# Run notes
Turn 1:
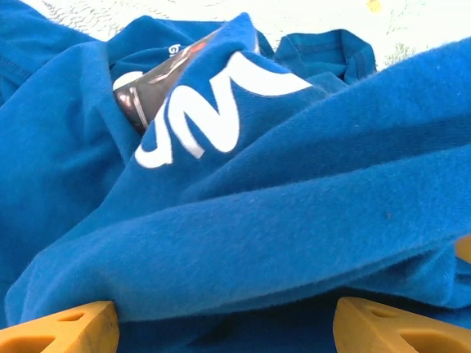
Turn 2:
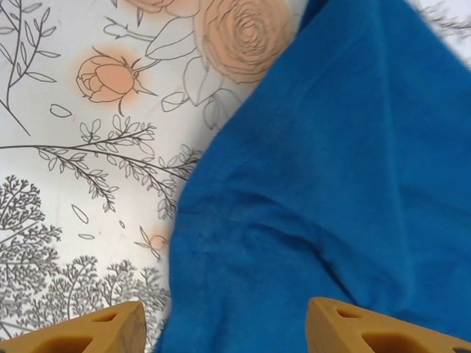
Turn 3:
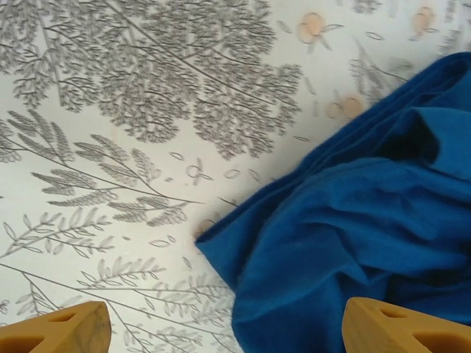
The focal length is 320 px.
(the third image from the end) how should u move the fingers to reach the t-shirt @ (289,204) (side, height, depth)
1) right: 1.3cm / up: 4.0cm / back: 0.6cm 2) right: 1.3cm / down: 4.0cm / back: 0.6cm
1

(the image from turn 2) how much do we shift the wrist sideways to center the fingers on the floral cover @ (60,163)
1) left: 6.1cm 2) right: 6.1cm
1

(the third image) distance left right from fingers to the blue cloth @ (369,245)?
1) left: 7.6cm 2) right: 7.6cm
2

